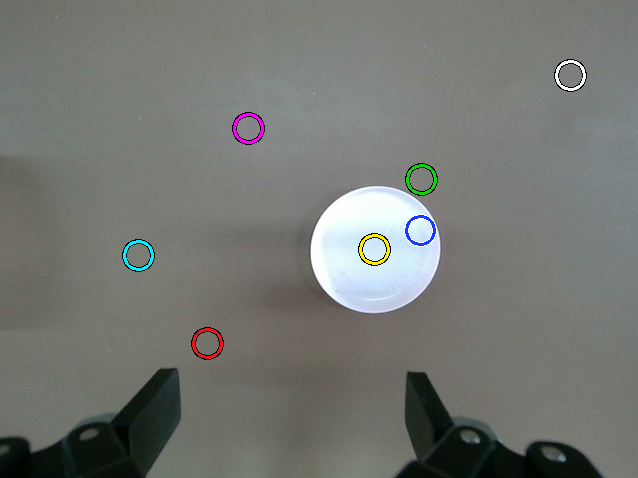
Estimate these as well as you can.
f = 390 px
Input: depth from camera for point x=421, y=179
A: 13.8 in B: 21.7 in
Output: B
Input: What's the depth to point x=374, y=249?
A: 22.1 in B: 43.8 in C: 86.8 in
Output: A
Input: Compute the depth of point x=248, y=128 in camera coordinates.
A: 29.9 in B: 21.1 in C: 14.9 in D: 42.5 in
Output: B
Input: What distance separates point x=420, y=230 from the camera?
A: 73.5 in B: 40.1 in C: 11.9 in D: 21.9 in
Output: D
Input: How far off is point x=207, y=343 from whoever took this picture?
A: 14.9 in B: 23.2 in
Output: B
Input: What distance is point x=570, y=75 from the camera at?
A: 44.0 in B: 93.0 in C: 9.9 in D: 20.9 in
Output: D
